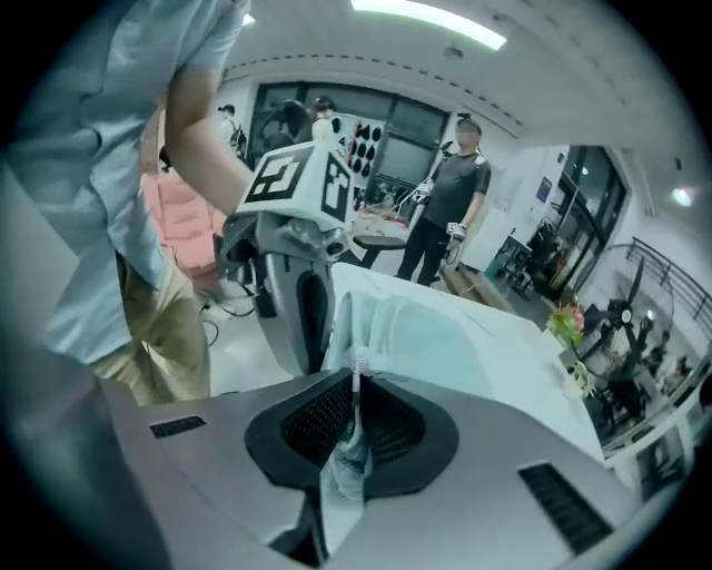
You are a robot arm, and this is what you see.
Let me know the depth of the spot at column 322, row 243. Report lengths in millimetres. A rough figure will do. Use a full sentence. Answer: Seen from the camera, the spot at column 322, row 243 lies at a depth of 150 mm.
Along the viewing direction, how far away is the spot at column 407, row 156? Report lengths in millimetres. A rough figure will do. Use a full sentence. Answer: Relative to the camera, the spot at column 407, row 156 sits at a depth of 2393 mm.
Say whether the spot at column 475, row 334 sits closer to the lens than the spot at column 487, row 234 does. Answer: yes
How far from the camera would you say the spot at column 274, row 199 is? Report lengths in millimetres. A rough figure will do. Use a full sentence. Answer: The spot at column 274, row 199 has a depth from the camera of 101 mm.
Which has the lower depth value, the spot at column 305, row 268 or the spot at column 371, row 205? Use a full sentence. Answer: Comparing the spot at column 305, row 268 and the spot at column 371, row 205, the smaller distance from the camera belongs to the spot at column 305, row 268.
